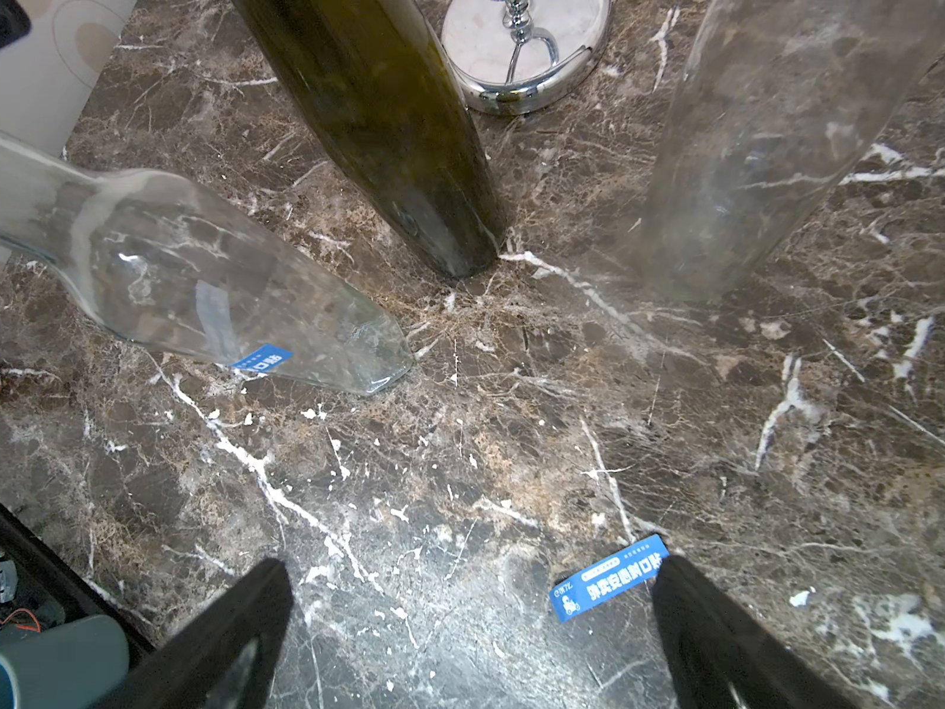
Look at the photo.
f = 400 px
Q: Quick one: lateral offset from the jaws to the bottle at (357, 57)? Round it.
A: 4 centimetres left
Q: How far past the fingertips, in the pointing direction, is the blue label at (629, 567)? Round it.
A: 11 centimetres
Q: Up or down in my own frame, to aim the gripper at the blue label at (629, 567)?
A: down
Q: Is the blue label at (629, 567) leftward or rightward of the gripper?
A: right
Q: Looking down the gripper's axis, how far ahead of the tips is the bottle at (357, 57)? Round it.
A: 12 centimetres
